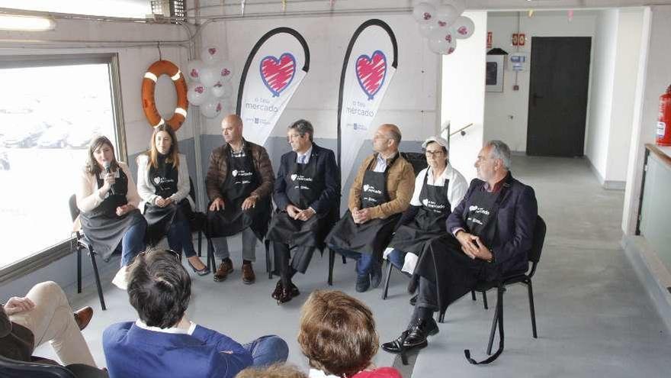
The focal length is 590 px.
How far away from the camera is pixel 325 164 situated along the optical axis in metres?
4.47

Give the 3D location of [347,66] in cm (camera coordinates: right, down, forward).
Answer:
(10, -107, 513)

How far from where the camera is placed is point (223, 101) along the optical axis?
5.61 metres

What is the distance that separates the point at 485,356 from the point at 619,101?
513 cm

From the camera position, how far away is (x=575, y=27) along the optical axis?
9.10m

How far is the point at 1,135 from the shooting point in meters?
3.90

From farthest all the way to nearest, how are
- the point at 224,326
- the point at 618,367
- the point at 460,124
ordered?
the point at 460,124
the point at 224,326
the point at 618,367

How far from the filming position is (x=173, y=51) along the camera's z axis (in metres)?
5.44

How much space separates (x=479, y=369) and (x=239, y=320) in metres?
1.56

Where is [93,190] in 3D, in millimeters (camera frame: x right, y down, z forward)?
(-1677, 11, 4062)

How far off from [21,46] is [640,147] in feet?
15.3

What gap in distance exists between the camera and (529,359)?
329 cm

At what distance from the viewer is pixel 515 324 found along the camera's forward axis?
372 cm

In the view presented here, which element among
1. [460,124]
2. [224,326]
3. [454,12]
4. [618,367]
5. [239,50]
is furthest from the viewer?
[460,124]

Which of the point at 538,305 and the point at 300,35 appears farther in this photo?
the point at 300,35

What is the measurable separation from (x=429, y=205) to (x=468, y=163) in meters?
3.30

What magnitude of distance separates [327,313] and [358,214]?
8.09ft

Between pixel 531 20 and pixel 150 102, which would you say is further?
pixel 531 20

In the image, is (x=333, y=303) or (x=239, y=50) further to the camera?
(x=239, y=50)

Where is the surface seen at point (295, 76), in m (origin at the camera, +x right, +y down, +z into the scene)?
(-0.36, -1.01, 5.27)

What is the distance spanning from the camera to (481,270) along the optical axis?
331 cm

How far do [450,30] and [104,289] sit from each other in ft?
10.7

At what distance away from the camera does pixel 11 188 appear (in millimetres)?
4055
